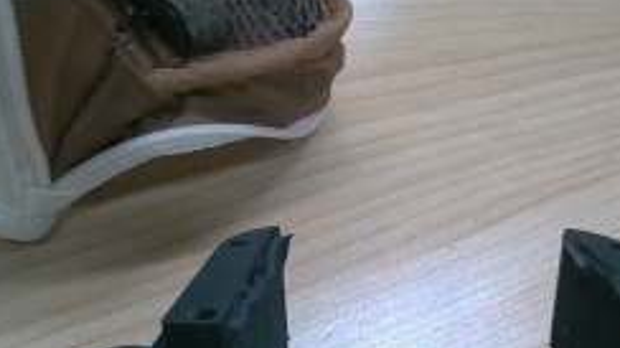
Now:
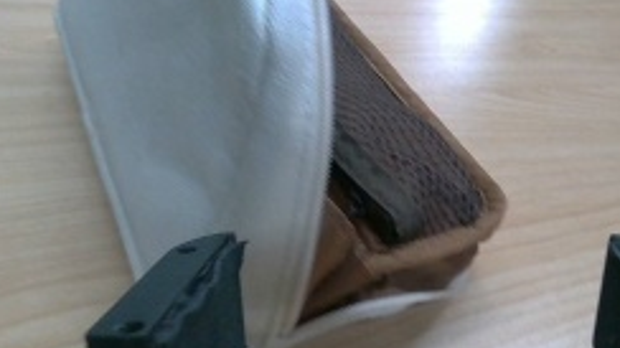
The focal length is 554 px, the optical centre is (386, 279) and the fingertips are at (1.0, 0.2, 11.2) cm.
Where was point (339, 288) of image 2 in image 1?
[111, 112]
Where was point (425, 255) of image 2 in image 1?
[236, 67]
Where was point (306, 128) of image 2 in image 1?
out of view
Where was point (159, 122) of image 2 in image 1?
out of view
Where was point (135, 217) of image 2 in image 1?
out of view
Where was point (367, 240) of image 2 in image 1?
[156, 53]
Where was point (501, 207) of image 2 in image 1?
[345, 14]
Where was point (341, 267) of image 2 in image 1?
[104, 78]
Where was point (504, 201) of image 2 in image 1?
[349, 11]
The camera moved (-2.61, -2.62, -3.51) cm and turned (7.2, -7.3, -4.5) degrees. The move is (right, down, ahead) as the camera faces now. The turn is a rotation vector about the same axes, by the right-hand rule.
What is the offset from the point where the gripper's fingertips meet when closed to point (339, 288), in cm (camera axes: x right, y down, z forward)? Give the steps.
In image 1: (111, 112)
Lens distortion: small
With the camera's turn undone = (111, 112) rotated by (-7.2, 7.3, 4.5) degrees = (211, 175)
Parallax in x = 211 - 339 = -128 px
Pixels from centre = 211 - 386 = -175 px
Depth = (focal length · move right - pixels from centre · move ahead) / parallax = (554 · (-2.61) - (-175) · (-3.51)) / (-128) = (-1445.94 - 614.25) / (-128) = -2060.19 / (-128) = 16.1 cm
Right of the camera = (x - centre x) · depth / focal length = (339 - 386) · 16.1 / 554 = -1.4 cm
Down from the camera = (y - centre y) · depth / focal length = (288 - 279) · 16.1 / 554 = 0.3 cm
Offset = (right, down, depth) - fingertips = (-1.4, 0.3, 16.1) - (1.0, 0.2, 11.2) = (-2.4, 0.1, 4.9) cm
Between the fingers? no
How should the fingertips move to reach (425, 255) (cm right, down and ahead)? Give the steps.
In image 1: (236, 67)
Lens distortion: small
With the camera's turn undone = (236, 67) rotated by (-7.2, 7.3, 4.5) degrees = (327, 140)
Parallax in y = 140 - 255 = -115 px
Pixels from centre = 140 - 279 = -139 px
Depth = (focal length · move down - pixels from centre · move ahead) / parallax = (554 · (-2.62) - (-139) · (-3.51)) / (-115) = (-1451.48 - 487.89) / (-115) = -1939.37 / (-115) = 16.9 cm
Right of the camera = (x - centre x) · depth / focal length = (425 - 386) · 16.9 / 554 = 1.2 cm
Down from the camera = (y - centre y) · depth / focal length = (255 - 279) · 16.9 / 554 = -0.7 cm
Offset = (right, down, depth) - fingertips = (1.2, -0.7, 16.9) - (1.0, 0.2, 11.2) = (0.2, -0.9, 5.7) cm
Between the fingers? no
